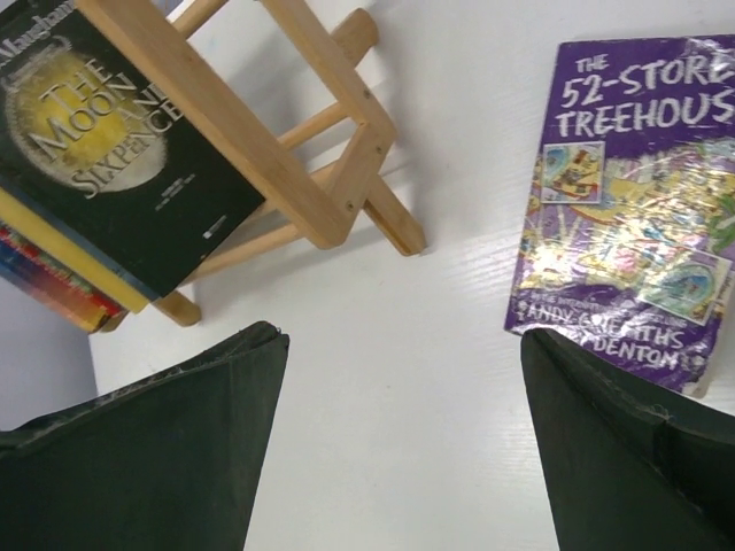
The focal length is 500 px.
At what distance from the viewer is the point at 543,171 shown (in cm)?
31.9

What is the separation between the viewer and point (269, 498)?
0.559 metres

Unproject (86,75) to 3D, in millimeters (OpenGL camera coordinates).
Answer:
(-208, 149, -384)

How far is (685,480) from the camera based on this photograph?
60 millimetres

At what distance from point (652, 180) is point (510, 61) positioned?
5.56 inches

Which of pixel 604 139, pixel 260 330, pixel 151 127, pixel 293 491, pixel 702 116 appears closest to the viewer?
pixel 260 330

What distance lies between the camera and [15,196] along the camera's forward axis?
404 mm

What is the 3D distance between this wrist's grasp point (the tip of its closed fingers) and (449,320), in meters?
0.256

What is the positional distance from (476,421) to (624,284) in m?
0.164

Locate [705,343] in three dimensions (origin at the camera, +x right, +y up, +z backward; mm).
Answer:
(185, -37, -255)

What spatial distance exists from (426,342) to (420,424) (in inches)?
2.81

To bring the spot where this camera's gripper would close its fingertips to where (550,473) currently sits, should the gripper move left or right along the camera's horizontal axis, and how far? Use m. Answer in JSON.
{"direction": "right", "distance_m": 0.034}

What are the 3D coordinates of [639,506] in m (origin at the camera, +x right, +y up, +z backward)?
(0.042, -0.036, -0.072)

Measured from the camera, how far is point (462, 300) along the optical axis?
1.277 feet

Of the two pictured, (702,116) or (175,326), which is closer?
(702,116)

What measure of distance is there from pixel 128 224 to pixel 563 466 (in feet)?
1.322

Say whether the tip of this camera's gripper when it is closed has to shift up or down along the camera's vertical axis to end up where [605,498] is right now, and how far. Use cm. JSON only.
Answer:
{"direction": "down", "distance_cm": 2.3}

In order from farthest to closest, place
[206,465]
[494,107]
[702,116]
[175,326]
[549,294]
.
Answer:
1. [175,326]
2. [494,107]
3. [549,294]
4. [702,116]
5. [206,465]

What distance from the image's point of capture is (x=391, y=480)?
44.6 cm

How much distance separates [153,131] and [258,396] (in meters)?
0.350

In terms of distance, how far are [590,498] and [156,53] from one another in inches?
10.66

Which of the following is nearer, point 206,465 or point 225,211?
point 206,465

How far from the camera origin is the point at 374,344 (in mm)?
450

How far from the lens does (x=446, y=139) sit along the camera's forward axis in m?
0.390

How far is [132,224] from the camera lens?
423 millimetres

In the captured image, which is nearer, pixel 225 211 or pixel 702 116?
pixel 702 116

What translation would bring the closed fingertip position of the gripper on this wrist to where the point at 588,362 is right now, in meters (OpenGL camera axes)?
(0.038, -0.001, 0.045)
